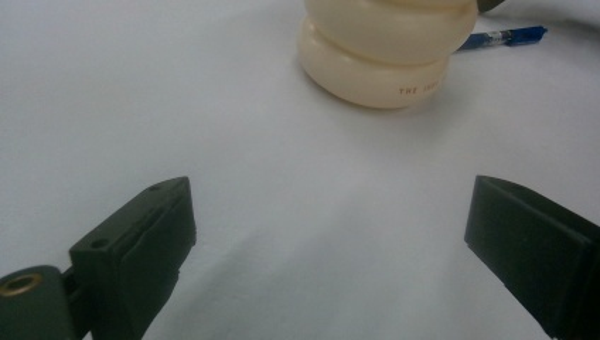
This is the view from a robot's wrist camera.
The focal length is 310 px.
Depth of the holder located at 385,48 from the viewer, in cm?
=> 16.0 cm
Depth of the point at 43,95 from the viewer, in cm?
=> 16.8 cm
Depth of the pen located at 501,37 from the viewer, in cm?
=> 27.6 cm
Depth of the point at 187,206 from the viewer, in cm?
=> 8.6 cm
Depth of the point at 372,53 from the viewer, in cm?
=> 16.5 cm
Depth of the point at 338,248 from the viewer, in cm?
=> 13.8 cm
